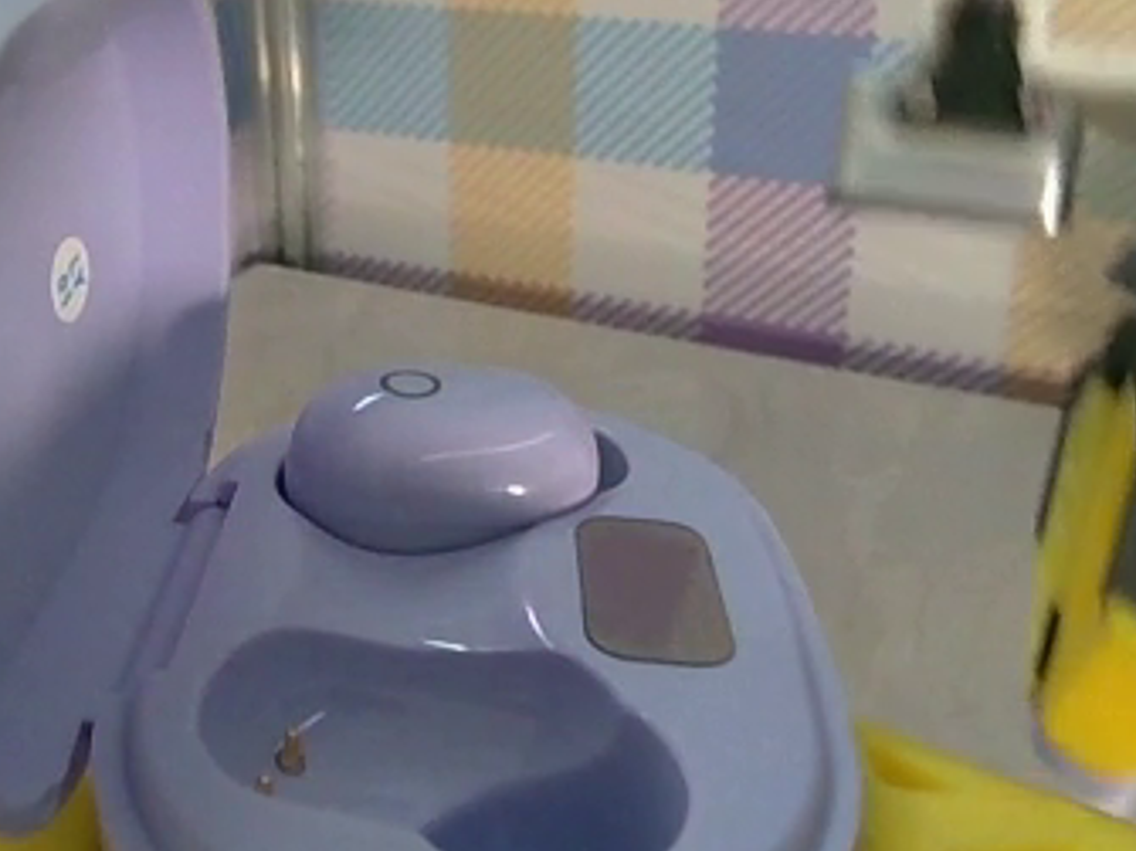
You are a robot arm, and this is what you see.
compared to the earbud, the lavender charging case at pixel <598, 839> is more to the right in this shot.
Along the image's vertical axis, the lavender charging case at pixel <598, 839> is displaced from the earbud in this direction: down.
